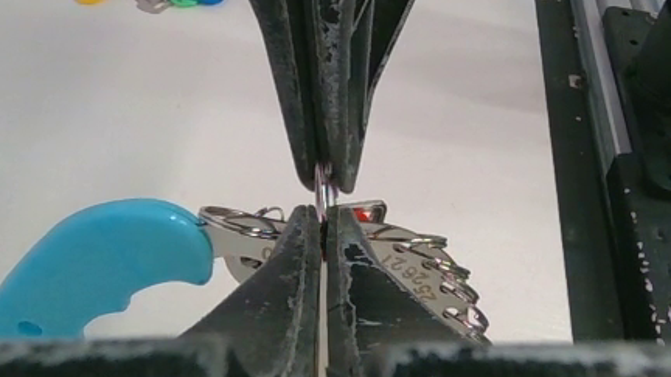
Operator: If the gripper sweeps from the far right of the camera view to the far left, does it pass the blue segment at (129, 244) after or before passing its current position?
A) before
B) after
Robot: B)
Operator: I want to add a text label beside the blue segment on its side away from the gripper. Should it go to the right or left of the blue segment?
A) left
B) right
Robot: A)
